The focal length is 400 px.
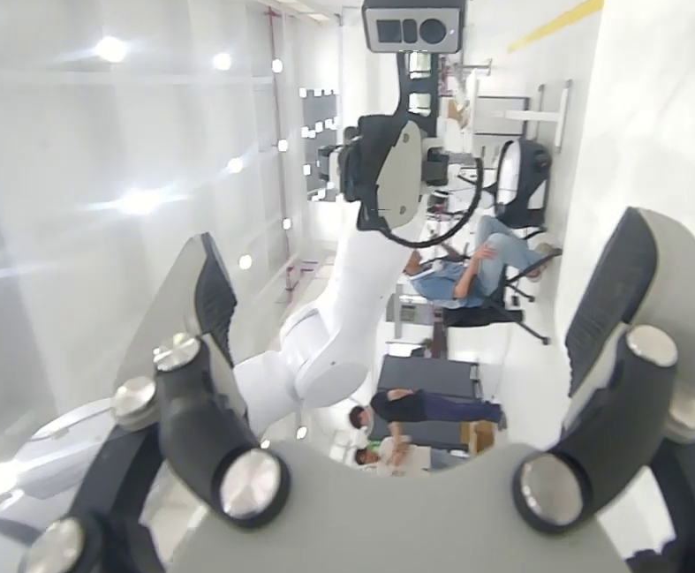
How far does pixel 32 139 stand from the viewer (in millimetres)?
4009

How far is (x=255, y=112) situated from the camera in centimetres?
630.8

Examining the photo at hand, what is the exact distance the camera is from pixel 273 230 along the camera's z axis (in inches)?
284.06

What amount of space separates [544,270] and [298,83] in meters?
5.65

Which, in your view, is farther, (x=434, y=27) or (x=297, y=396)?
(x=297, y=396)

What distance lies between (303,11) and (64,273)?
5.15m

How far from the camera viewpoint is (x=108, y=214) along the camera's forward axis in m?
4.73

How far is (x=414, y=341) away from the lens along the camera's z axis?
229.19 inches

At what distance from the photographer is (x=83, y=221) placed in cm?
453.2

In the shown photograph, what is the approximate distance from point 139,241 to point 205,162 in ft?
4.65

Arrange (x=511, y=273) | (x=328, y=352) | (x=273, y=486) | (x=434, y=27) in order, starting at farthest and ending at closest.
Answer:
(x=511, y=273)
(x=328, y=352)
(x=434, y=27)
(x=273, y=486)

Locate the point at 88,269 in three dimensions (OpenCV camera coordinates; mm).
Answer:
(-2700, -256, 4677)

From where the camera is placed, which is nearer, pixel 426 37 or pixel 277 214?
pixel 426 37

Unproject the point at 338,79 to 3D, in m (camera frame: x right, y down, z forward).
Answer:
(-0.163, -3.635, 6.416)

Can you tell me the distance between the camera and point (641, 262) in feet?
0.24

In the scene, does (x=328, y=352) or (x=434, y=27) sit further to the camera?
(x=328, y=352)

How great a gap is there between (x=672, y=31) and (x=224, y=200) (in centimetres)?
633.4

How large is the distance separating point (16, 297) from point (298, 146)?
4284mm

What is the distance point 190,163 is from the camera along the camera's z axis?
5.52 metres

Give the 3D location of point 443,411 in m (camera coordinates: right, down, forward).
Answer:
(1.031, 1.251, 4.292)

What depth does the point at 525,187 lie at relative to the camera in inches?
105.41

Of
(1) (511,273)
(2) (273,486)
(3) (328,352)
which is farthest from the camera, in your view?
(1) (511,273)

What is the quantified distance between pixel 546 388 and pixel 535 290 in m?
0.71
